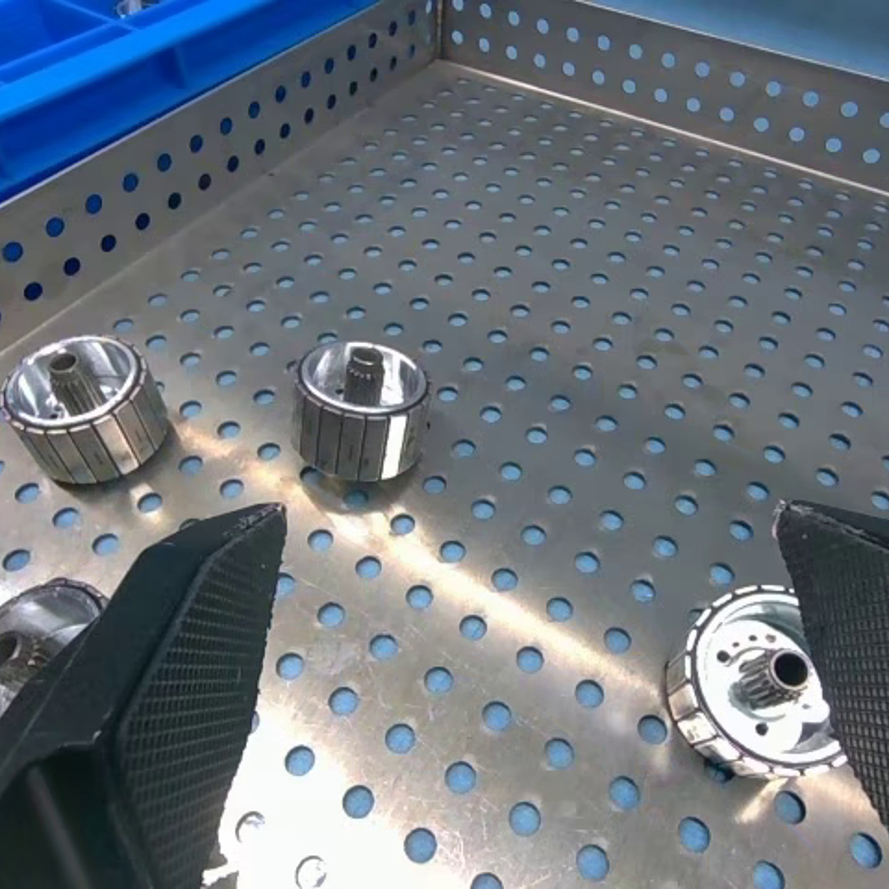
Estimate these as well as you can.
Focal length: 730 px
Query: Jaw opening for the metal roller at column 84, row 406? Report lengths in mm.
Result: Around 36 millimeters, I'd say.
